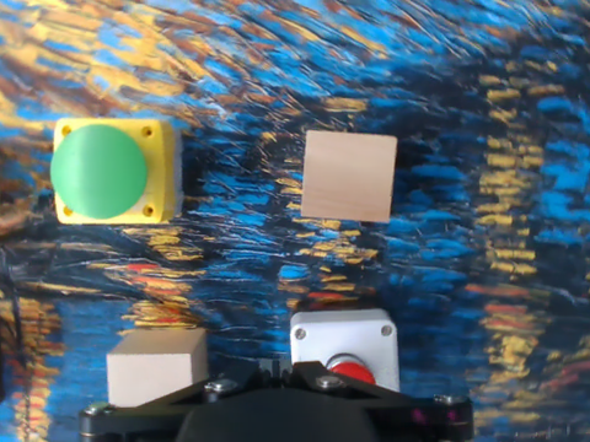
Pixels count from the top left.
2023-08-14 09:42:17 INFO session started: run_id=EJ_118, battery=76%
Prompt: need distance the white button near (343, 350) to the point at (84, 192)
Response: Just about 19.7 cm.

Prompt: Say the depth of the point at (534, 400).
Response: Roughly 44.3 cm from the viewpoint.

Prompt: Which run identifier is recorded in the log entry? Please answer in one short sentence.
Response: The recorded run identifier is EJ_118.

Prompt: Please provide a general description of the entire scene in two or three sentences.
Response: Two plain, light wooden blocks, a green push button on a yellow base and a red push button in a white housing are arranged on a surface. The surface has a painterly pattern of blue, black, yellow and orange strokes. Part of a dark gripper is visible at the bottom edge.

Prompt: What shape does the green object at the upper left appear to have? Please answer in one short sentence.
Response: The green object appears round.

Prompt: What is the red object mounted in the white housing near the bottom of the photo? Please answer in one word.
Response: Button

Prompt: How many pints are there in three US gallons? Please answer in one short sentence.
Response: There are 24 US pints in three US gallons.

